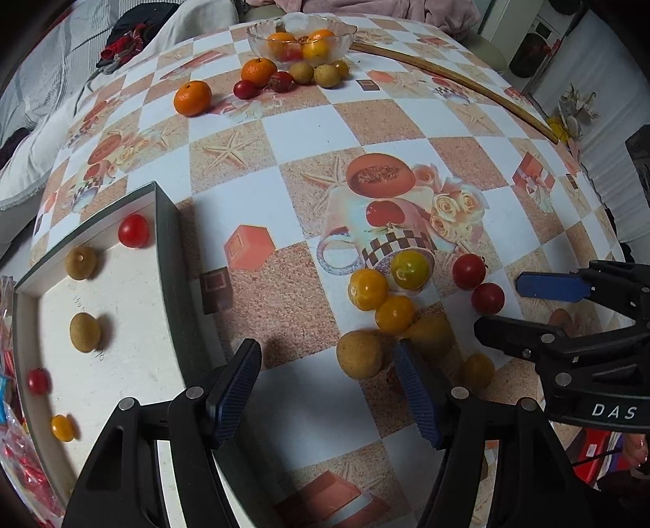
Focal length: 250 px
1. Which way, left or right in the image, would the round tan longan be shoved if the red tomato at 132,230 were pushed straight into it?
right
2. Interpolating halfway from the red tomato at 132,230 toward the round tan longan, is the new point to the left or right of where you started?
right
